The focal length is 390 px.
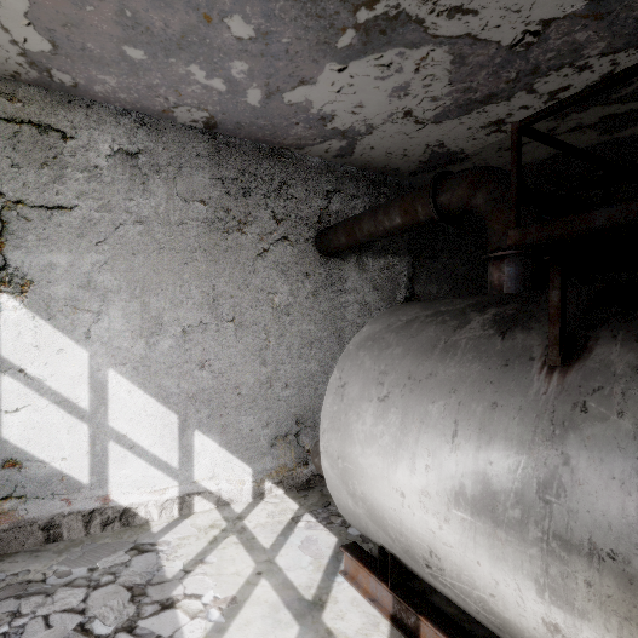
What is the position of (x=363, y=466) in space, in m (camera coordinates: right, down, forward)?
(0.48, 1.62, 4.16)

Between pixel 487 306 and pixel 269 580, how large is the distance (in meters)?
4.36

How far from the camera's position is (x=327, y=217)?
8384mm

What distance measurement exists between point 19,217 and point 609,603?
25.0 feet

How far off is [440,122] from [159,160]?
16.0 feet

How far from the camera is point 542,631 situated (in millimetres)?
2626

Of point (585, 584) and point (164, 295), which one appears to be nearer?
point (585, 584)

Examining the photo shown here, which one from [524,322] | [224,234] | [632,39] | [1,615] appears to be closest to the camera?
[524,322]

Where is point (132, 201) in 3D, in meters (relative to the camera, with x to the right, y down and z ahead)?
(-3.10, -1.93, 6.41)

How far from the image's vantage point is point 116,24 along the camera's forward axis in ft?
15.4

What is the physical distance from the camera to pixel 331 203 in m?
8.44

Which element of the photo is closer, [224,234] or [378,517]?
[378,517]

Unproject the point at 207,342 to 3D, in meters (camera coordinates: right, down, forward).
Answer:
(-2.04, 0.44, 6.97)

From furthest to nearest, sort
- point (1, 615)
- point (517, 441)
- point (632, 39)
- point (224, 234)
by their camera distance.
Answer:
point (224, 234)
point (632, 39)
point (1, 615)
point (517, 441)

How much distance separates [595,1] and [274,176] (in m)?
5.10

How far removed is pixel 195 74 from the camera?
5.61 metres

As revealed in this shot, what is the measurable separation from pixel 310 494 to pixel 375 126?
7.04 metres

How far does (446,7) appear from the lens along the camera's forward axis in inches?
181

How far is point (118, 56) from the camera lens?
17.1ft

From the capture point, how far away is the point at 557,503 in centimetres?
249

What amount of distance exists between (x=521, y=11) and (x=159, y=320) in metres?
6.40

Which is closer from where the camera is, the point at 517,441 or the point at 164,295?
the point at 517,441

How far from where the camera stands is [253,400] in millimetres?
7394
